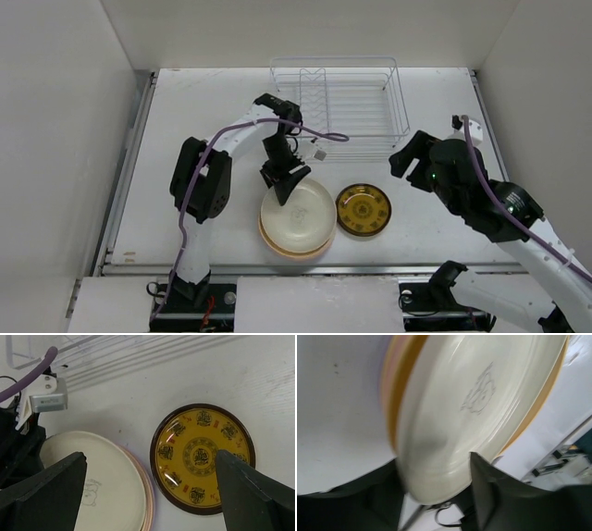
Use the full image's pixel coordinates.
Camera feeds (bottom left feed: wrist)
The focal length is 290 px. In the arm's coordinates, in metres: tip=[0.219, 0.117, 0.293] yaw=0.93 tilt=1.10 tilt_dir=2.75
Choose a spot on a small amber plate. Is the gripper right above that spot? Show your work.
Small amber plate: at (203, 458)
Going straight down, the gripper lands at: (244, 462)
Error right in the picture ≈ -0.053 m
Error up in the picture ≈ 0.008 m
Picture right, in the arm's axes = (cos(yaw), sin(yaw)) = (cos(0.93), sin(0.93)) = (0.598, 0.802)
Picture up, in the arm's axes = (-sin(yaw), cos(yaw)) = (-0.802, 0.598)
Move = error right × picture right + error up × picture up = -0.053 × (0.598, 0.802) + 0.008 × (-0.802, 0.598) = (-0.038, -0.038) m
New position = tip + move = (0.219, 0.117) + (-0.038, -0.038) = (0.181, 0.079) m
Distance to move = √((-0.038)² + (-0.038)²) = 0.054 m
Lined up (within 0.02 m)? 0.054 ≥ 0.02, so no
